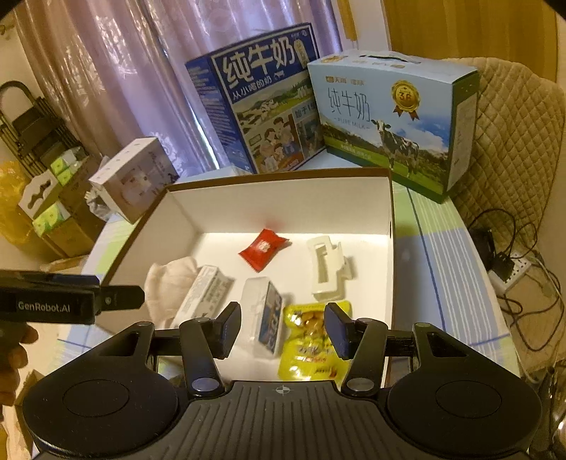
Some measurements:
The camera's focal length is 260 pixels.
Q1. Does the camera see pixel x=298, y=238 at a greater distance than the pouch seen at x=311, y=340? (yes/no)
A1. Yes.

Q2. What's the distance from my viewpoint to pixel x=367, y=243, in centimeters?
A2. About 36.4 cm.

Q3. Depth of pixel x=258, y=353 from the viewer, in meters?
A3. About 0.287 m.

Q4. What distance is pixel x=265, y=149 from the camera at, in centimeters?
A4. About 45.4 cm.

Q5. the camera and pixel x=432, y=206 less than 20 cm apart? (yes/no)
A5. No.

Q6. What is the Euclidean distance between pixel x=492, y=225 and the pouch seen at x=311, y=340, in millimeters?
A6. About 641 mm.

